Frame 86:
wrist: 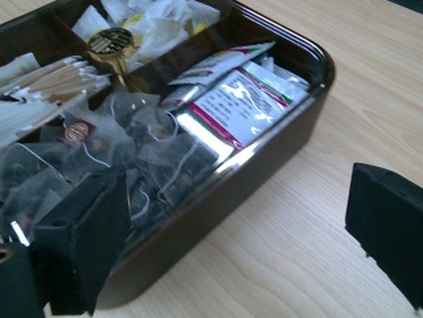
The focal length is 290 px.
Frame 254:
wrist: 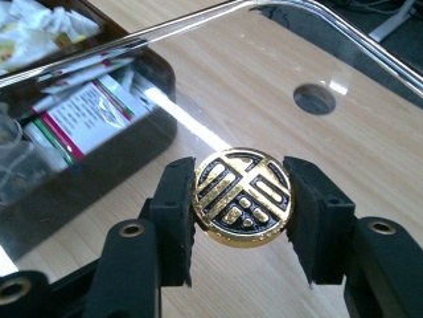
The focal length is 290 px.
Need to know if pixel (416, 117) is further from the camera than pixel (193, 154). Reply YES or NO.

YES.

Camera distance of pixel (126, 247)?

Around 6.2 cm.

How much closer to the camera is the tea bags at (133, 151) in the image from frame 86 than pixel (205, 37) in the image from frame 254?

19.5 cm.

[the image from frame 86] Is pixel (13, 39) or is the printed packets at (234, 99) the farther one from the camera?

Pixel (13, 39).

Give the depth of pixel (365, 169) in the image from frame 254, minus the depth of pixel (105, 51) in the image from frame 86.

8.8 cm.

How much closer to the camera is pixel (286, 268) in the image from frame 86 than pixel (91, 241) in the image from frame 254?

3.4 cm.

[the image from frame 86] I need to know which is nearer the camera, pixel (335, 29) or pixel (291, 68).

Pixel (291, 68).

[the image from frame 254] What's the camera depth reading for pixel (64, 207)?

Around 21.9 cm.

